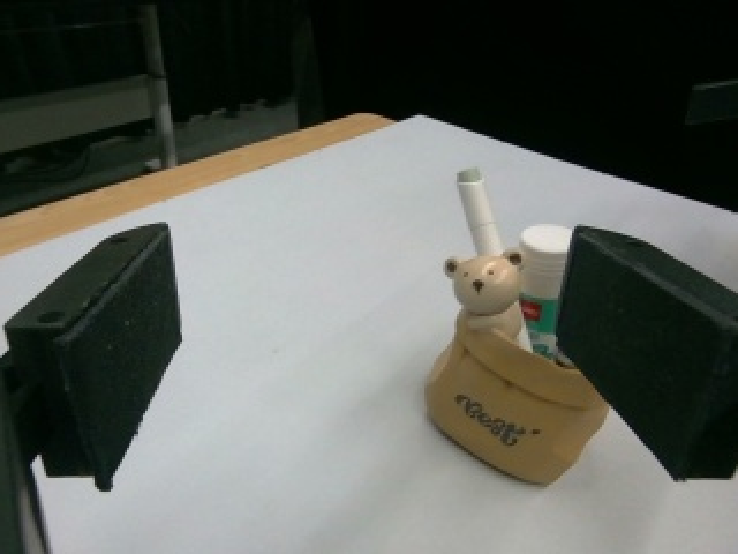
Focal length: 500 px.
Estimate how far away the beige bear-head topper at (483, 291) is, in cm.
21.8
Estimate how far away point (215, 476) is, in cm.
23.7
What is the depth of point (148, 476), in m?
0.235
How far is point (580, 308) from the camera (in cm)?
10.2
